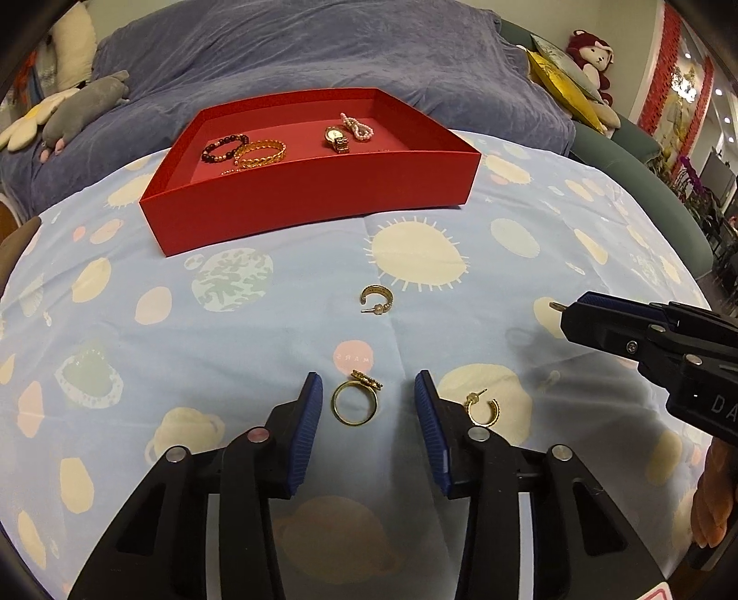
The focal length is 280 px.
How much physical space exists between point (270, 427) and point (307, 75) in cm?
85.3

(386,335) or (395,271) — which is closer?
(386,335)

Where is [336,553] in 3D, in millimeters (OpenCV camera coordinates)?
(-14, 96, 82)

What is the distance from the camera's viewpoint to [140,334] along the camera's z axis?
0.414ft

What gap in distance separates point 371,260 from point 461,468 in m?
0.13

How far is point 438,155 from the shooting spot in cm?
17.2

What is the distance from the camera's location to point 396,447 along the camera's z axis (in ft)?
0.37

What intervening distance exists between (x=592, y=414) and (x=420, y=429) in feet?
0.36

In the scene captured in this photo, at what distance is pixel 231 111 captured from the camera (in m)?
0.27

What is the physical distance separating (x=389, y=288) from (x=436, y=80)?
35.88 inches

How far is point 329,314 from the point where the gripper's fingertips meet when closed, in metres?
0.04

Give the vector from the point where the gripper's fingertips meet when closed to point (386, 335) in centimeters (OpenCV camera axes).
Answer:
(0.8, -2.2, 1.4)

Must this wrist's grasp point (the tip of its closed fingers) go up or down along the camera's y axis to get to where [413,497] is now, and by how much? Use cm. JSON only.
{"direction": "down", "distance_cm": 4.3}

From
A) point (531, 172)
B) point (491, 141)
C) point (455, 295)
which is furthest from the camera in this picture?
point (491, 141)

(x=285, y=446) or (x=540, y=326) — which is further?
(x=540, y=326)

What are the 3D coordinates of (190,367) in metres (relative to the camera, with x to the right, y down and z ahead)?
(-0.091, 0.028, 0.121)

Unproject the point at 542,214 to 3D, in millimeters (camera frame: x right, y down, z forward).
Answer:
(175, -98, 242)

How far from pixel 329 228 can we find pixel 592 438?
0.708ft

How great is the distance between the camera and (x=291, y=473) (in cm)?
6.8

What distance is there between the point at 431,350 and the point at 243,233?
14.1cm

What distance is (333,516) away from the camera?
9.2 cm

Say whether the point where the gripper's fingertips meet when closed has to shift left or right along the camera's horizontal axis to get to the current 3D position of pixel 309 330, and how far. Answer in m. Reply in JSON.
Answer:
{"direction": "left", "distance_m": 0.030}

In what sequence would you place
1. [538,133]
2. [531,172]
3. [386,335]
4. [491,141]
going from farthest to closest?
[538,133], [491,141], [531,172], [386,335]

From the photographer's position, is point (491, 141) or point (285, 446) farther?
point (491, 141)

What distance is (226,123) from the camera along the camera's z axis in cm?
27.6

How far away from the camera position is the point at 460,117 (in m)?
0.69

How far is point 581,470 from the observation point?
0.05m
